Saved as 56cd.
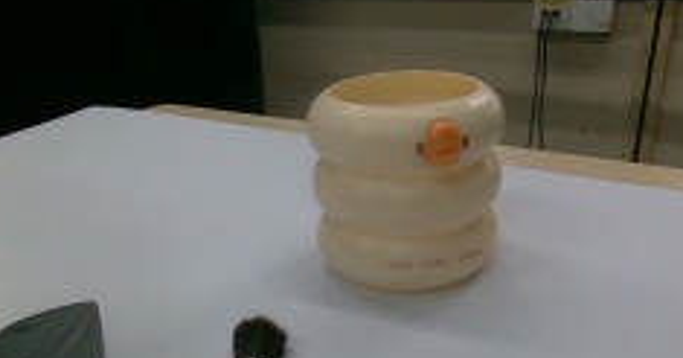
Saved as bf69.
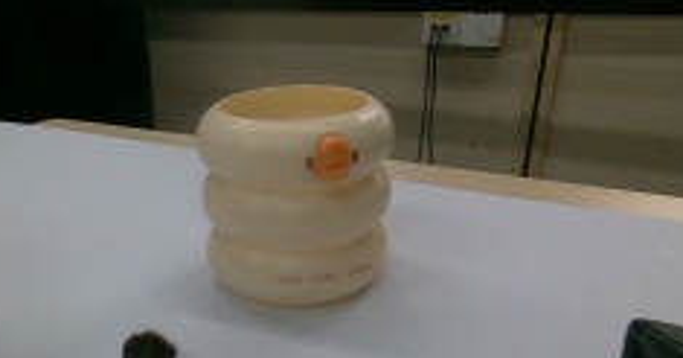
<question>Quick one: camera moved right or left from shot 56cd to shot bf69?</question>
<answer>Right.</answer>
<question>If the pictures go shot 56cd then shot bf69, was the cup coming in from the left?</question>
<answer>No.</answer>
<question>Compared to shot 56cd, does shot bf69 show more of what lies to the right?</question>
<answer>Yes.</answer>
